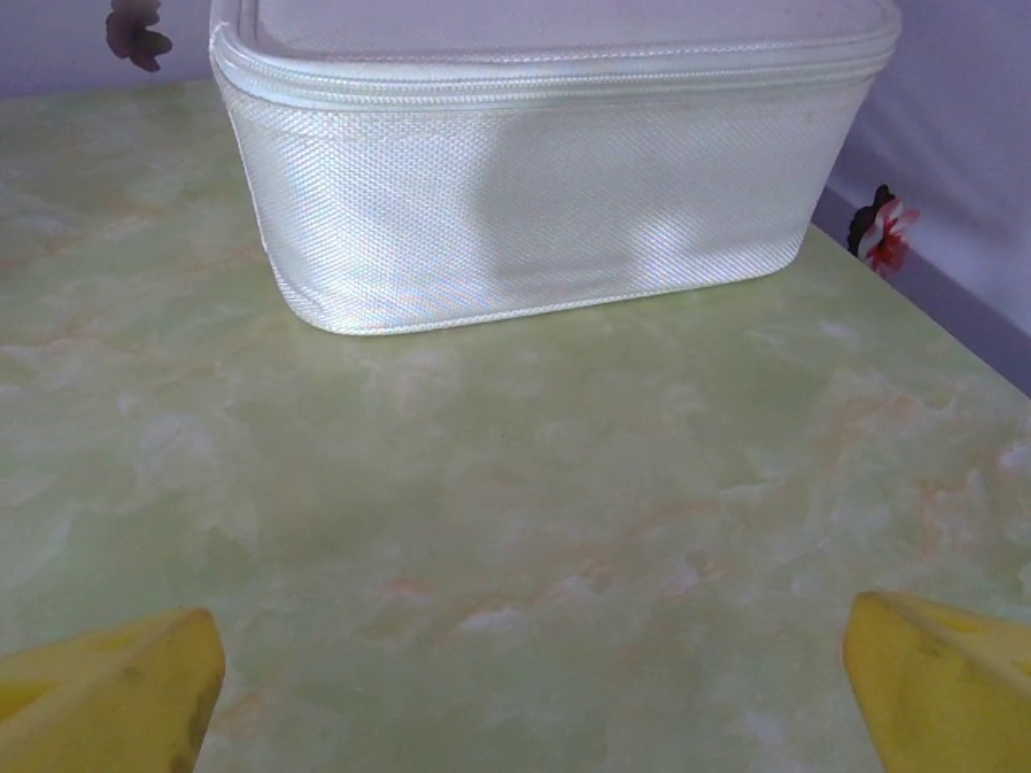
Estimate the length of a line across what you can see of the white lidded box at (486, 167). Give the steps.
Actual size ≈ 20.3 cm
Edges: (244, 167), (830, 167)
Apparent size = 830 - 244 = 586 px
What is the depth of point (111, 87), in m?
0.37
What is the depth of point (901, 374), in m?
0.23
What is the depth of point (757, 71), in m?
0.19
